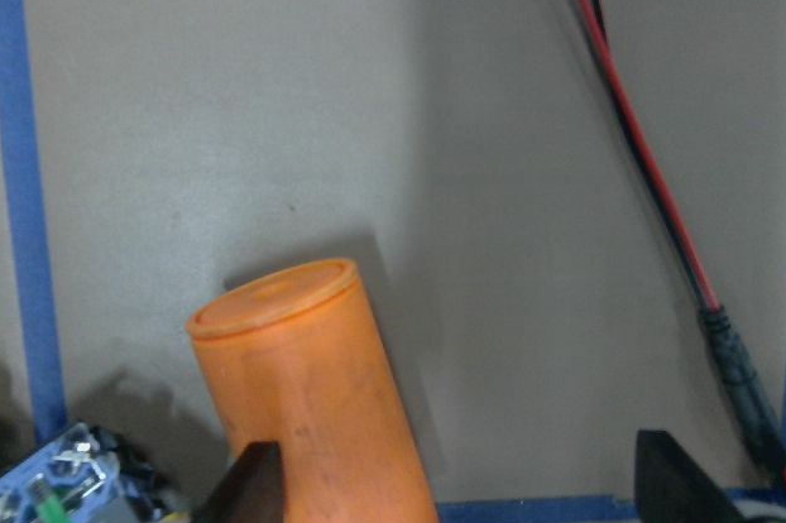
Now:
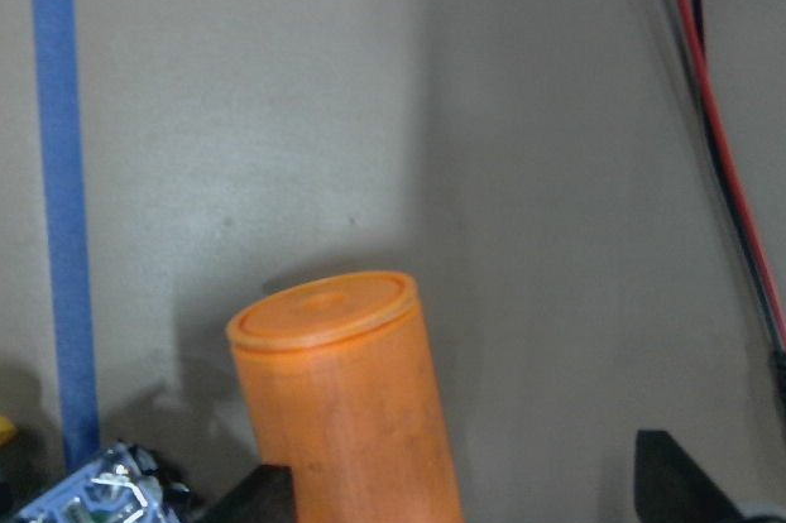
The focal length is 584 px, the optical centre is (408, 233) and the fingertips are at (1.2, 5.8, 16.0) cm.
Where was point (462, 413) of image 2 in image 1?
[418, 376]
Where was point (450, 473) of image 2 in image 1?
[407, 431]
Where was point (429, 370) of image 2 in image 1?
[376, 338]
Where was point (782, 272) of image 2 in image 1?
[700, 234]
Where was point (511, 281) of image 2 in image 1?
[446, 254]
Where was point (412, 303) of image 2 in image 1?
[354, 279]
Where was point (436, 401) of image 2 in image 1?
[386, 366]
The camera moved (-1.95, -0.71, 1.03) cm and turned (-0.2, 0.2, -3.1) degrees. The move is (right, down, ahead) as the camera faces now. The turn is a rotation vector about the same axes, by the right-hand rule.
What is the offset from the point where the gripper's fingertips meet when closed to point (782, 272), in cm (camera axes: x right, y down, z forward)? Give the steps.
Same point in image 1: (700, 234)
Lens distortion: small
With the camera's turn undone = (700, 234) rotated by (0.2, -0.2, 3.1) degrees = (697, 248)
Parallax in x = 697 - 782 = -85 px
Pixels from centre = 697 - 408 = 289 px
Depth = (focal length * move right - pixels from centre * move ahead) / parallax = (584 * (-1.95) - 289 * 1.03) / (-85) = (-1138.8 - 297.67) / (-85) = -1436.47 / (-85) = 16.9 cm
Right of the camera = (x - centre x) * depth / focal length = (782 - 408) * 16.9 / 584 = 10.8 cm
Down from the camera = (y - centre y) * depth / focal length = (272 - 233) * 16.9 / 584 = 1.1 cm
From the fingertips = (right, down, depth) - fingertips = (10.8, 1.1, 16.9) - (1.2, 5.8, 16.0) = (9.6, -4.7, 0.9) cm
Between the fingers? no
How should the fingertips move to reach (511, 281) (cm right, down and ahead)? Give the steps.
Same point in image 1: (446, 254)
Lens distortion: small
With the camera's turn undone = (446, 254) rotated by (0.2, -0.2, 3.1) degrees = (443, 254)
Parallax in x = 443 - 511 = -68 px
Pixels from centre = 443 - 408 = 35 px
Depth = (focal length * move right - pixels from centre * move ahead) / parallax = (584 * (-1.95) - 35 * 1.03) / (-68) = (-1138.8 - 36.05) / (-68) = -1174.85 / (-68) = 17.3 cm
Right of the camera = (x - centre x) * depth / focal length = (511 - 408) * 17.3 / 584 = 3.1 cm
Down from the camera = (y - centre y) * depth / focal length = (281 - 233) * 17.3 / 584 = 1.4 cm
From the fingertips = (right, down, depth) - fingertips = (3.1, 1.4, 17.3) - (1.2, 5.8, 16.0) = (1.9, -4.4, 1.3) cm
Between the fingers? no
